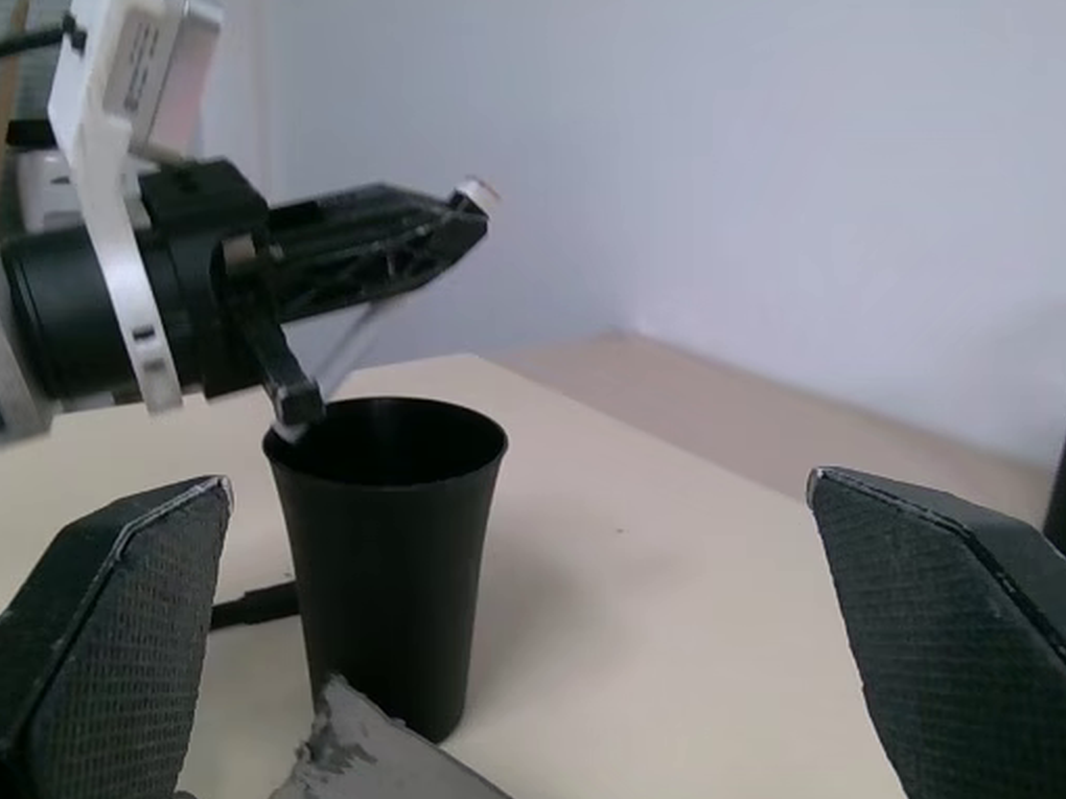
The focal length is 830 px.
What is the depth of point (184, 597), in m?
0.09
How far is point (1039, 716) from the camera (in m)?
0.06
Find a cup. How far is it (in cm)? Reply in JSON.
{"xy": [368, 574], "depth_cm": 25.9}
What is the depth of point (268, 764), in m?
0.30
